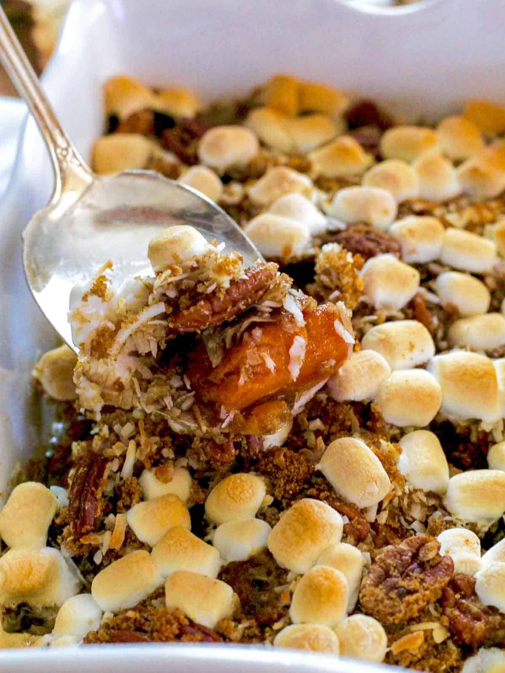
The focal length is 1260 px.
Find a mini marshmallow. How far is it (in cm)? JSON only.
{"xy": [355, 472], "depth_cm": 24.7}
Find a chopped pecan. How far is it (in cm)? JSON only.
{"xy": [405, 579], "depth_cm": 23.5}
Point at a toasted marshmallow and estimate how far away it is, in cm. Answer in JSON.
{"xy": [304, 533], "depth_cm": 23.9}
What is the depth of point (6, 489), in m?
0.263
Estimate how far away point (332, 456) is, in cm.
25.1
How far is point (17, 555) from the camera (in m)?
0.247
